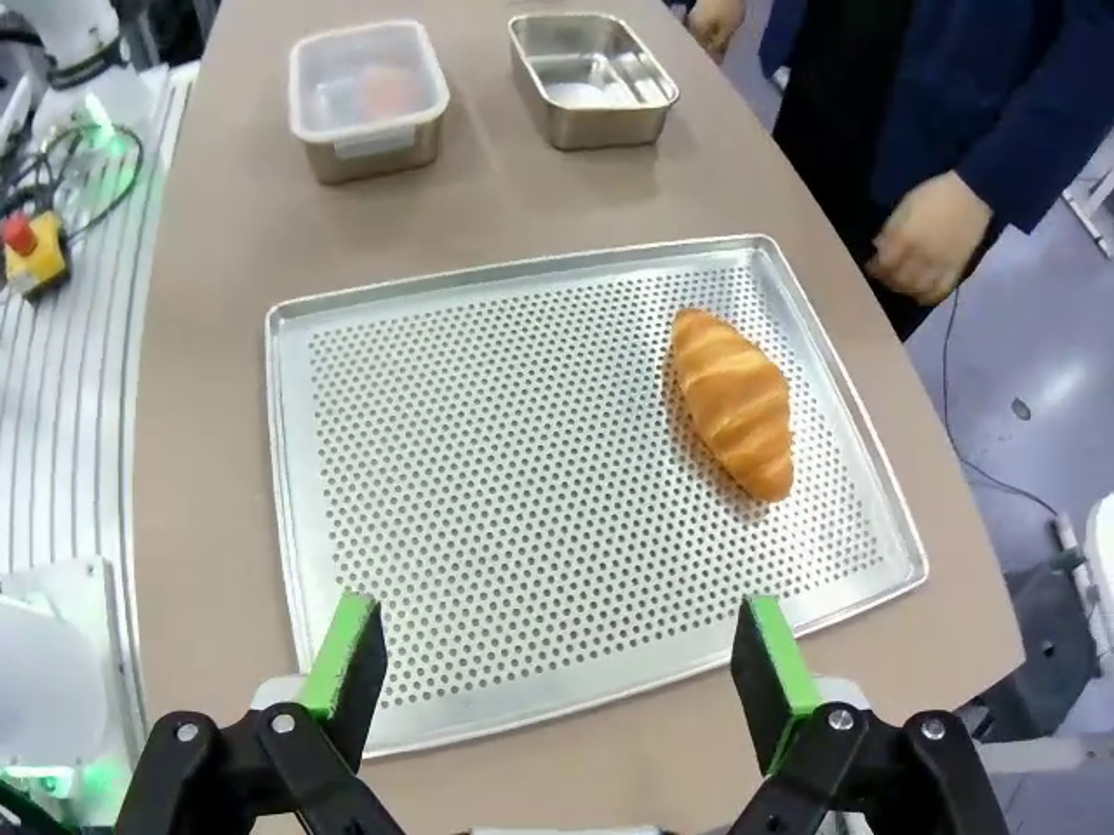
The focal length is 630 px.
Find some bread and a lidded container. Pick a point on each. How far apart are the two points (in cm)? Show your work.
Bread: at (731, 400), depth: about 38.2 cm
Lidded container: at (368, 96), depth: about 49.4 cm
Offset in the image plane: about 39.6 cm
Depth offset = 49.4 - 38.2 = 11.2 cm
Straight-line distance = sqrt(offset in the image plane^2 + depth offset^2) = sqrt(39.6^2 + 11.2^2) = 41.2 cm
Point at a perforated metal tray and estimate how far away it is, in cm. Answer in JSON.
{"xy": [489, 505], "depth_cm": 38.1}
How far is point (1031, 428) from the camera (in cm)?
156.0
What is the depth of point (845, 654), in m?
0.361
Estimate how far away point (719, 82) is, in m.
0.619
